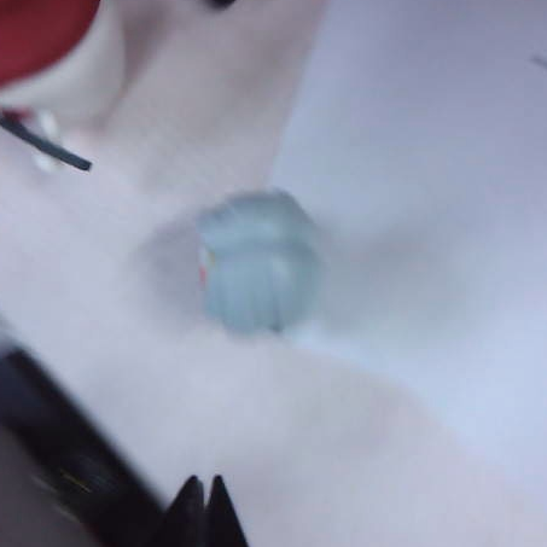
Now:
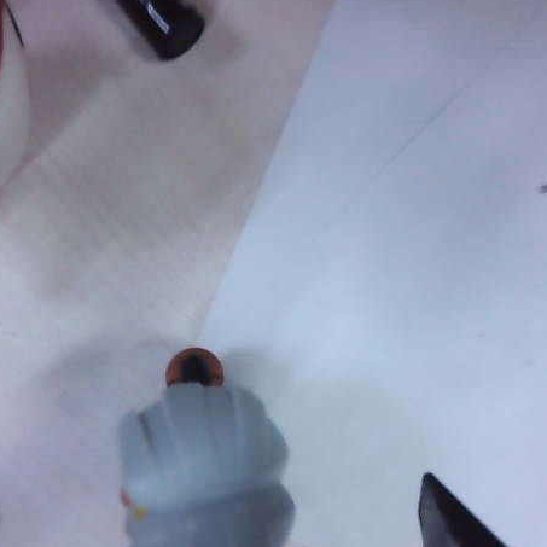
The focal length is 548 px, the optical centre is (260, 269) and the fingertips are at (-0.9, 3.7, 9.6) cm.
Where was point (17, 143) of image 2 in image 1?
[116, 66]
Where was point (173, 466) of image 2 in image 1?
[234, 226]
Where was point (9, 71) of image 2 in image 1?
[106, 4]
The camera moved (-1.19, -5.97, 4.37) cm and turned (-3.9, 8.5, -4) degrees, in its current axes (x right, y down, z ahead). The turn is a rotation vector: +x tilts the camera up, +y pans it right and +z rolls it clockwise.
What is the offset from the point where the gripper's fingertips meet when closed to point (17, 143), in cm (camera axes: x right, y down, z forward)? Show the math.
Same point in image 1: (116, 66)
Lens distortion: small
Corrected for the turn = (116, 66) rotated by (3.9, -8.5, 4) degrees = (37, -3)
Parallax in y = -3 - 143 = -146 px
Pixels from centre = -3 - 269 = -272 px
Depth = (focal length * move down - pixels from centre * move ahead) / parallax = (548 * (-5.97) - (-272) * 4.37) / (-146) = (-3271.56 - (-1188.64)) / (-146) = -2082.92 / (-146) = 14.3 cm
Right of the camera = (x - centre x) * depth / focal length = (17 - 260) * 14.3 / 548 = -6.3 cm
Down from the camera = (y - centre y) * depth / focal length = (143 - 269) * 14.3 / 548 = -3.3 cm
Offset = (right, down, depth) - fingertips = (-6.3, -3.3, 14.3) - (-0.9, 3.7, 9.6) = (-5.4, -7.0, 4.7) cm
If I closed now, would that point be between the fingertips? no
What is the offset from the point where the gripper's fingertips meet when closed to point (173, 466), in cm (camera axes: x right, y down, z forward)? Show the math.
Same point in image 1: (234, 226)
Lens distortion: small
Corrected for the turn = (234, 226) rotated by (3.9, -8.5, 4) degrees = (155, 182)
Parallax in y = 182 - 466 = -284 px
Pixels from centre = 182 - 269 = -87 px
Depth = (focal length * move down - pixels from centre * move ahead) / parallax = (548 * (-5.97) - (-87) * 4.37) / (-284) = (-3271.56 - (-380.19)) / (-284) = -2891.37 / (-284) = 10.2 cm
Right of the camera = (x - centre x) * depth / focal length = (173 - 260) * 10.2 / 548 = -1.6 cm
Down from the camera = (y - centre y) * depth / focal length = (466 - 269) * 10.2 / 548 = 3.7 cm
Offset = (right, down, depth) - fingertips = (-1.6, 3.7, 10.2) - (-0.9, 3.7, 9.6) = (-0.7, 0.0, 0.6) cm
If I closed now, would that point be between the fingertips? maybe
